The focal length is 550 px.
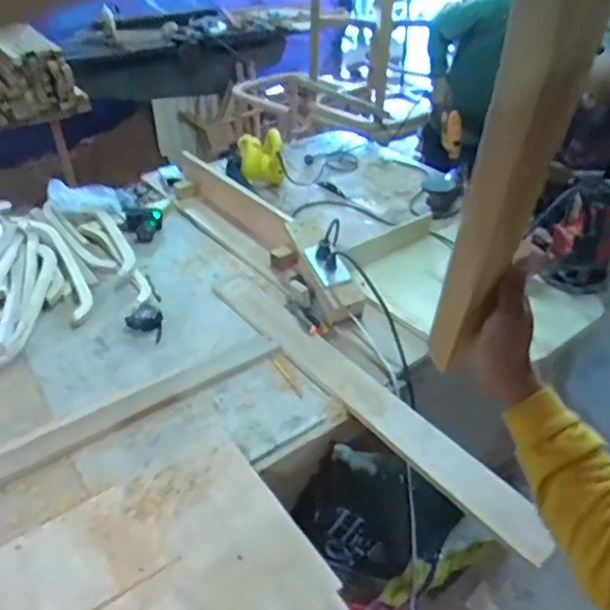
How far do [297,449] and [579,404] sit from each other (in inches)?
52.63

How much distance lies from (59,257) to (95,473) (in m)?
0.641

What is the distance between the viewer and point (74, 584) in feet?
2.526

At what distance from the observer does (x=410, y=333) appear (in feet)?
3.789

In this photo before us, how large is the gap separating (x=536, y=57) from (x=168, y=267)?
3.853ft

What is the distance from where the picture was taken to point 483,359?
0.580 m

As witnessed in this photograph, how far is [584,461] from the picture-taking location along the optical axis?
18.72 inches

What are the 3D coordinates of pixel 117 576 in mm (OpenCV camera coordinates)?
(-267, 386, 787)

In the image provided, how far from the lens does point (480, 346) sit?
0.569m

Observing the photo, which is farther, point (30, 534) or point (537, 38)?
point (30, 534)

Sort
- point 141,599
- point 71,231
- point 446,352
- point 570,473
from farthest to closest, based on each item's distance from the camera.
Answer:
point 71,231, point 141,599, point 446,352, point 570,473

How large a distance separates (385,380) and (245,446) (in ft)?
0.982

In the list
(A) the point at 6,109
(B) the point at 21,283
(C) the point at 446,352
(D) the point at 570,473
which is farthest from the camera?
(A) the point at 6,109

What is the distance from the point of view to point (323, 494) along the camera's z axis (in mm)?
1085

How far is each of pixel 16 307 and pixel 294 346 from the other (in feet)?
2.001

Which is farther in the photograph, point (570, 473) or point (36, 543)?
point (36, 543)

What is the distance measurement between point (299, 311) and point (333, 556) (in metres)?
0.510

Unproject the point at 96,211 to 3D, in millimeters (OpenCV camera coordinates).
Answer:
(-568, -253, 1502)

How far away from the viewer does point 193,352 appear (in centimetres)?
117.0

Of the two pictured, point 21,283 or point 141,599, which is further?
point 21,283

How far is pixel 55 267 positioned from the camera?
133.8cm

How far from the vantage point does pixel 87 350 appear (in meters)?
1.160

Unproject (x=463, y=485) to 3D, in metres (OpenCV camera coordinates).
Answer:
(0.253, 0.288, 0.883)
